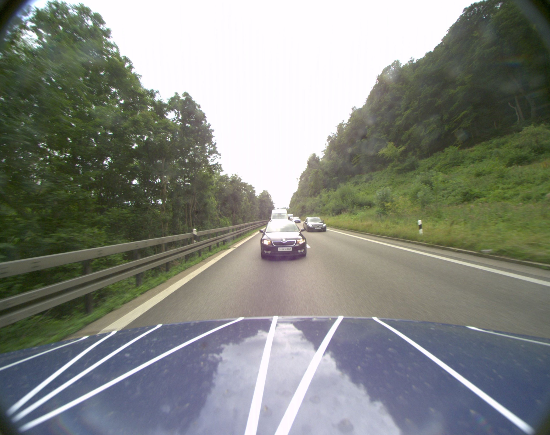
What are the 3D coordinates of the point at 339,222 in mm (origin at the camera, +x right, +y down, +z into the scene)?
(8233, 406, 25079)

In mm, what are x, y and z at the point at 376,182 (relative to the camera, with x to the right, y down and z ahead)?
(30753, -11493, 59204)

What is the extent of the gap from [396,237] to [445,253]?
11.7 ft

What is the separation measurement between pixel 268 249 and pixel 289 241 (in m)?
1.50

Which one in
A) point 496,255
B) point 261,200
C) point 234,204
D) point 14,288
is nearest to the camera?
point 14,288

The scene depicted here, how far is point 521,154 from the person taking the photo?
29.0 metres

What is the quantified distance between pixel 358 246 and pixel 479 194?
23866mm

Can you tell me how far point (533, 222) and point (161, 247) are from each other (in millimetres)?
14475

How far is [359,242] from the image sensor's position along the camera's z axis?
11510 millimetres

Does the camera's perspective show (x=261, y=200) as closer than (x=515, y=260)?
No

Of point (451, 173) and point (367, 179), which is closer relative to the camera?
point (451, 173)

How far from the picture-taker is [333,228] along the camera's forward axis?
2323 centimetres

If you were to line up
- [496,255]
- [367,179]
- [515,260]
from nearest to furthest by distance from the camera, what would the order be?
[515,260] → [496,255] → [367,179]

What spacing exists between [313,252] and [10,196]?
10.6 metres

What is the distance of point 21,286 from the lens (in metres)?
2.62

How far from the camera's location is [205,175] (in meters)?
20.2

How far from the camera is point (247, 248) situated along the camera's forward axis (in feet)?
36.8

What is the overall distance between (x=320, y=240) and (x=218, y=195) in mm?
22557

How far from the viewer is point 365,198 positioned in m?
42.9

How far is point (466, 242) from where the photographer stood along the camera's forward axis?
7402 millimetres

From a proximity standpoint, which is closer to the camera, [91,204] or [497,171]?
[91,204]

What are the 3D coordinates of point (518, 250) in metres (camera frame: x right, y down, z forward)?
(7.14, 0.92, 5.68)

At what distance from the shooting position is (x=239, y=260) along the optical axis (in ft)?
26.3
